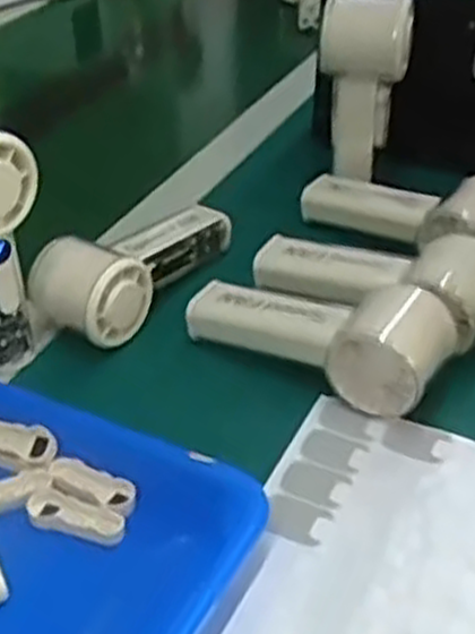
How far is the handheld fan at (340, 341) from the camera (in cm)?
52.5
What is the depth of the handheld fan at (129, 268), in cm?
59.3
